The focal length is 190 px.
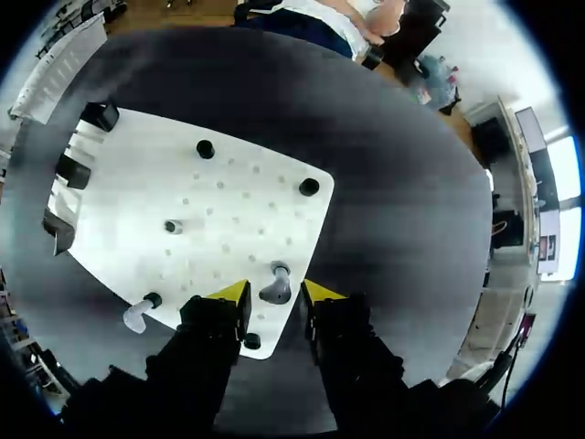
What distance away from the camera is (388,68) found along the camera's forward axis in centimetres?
120.3

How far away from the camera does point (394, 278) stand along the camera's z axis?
15.3 centimetres

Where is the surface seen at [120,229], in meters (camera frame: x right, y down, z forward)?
(-0.131, 0.013, 0.116)

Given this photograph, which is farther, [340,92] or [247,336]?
[340,92]

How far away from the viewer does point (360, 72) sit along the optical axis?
17.9 cm

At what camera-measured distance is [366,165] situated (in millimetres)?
161

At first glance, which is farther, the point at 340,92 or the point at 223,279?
the point at 340,92

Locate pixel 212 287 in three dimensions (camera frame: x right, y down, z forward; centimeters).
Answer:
(-4.9, 5.3, 12.4)

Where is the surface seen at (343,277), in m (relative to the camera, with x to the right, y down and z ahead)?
(0.050, 0.052, 0.145)

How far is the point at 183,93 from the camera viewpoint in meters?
0.143

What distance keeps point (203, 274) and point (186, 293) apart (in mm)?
21

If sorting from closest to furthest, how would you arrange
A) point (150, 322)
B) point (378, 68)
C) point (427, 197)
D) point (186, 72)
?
point (150, 322)
point (186, 72)
point (427, 197)
point (378, 68)

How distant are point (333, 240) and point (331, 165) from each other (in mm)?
62

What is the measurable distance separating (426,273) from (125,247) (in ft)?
0.947

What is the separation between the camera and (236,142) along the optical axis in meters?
0.138

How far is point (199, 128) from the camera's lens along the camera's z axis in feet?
0.444

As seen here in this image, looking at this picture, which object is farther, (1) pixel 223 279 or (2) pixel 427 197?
(2) pixel 427 197

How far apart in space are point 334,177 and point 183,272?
13.8 centimetres

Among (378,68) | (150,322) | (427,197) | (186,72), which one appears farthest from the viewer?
(378,68)

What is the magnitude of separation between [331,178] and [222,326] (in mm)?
125

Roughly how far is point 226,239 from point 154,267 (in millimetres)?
62

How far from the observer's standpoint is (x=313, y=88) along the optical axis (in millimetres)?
163

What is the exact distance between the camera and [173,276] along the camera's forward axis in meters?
0.120
